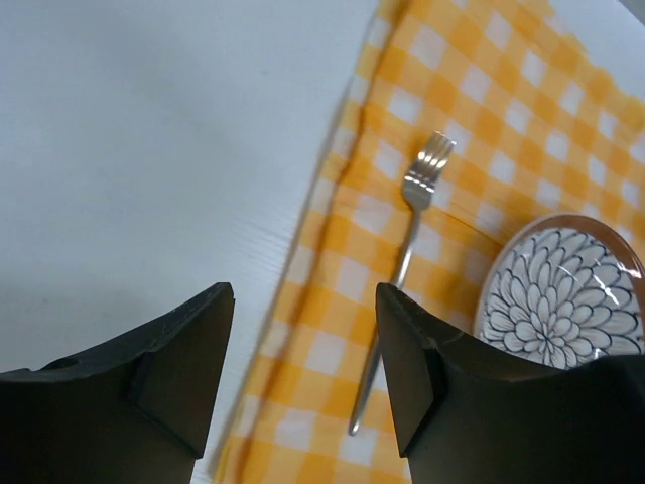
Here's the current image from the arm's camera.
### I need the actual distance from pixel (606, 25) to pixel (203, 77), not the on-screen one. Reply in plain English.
Measured in 3D, the distance from pixel (606, 25) to pixel (203, 77) is 41.5 cm.

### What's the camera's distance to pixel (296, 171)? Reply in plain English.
The distance from the camera to pixel (296, 171) comes out to 26.9 cm.

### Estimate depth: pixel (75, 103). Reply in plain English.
The camera sees pixel (75, 103) at a depth of 22.5 cm.

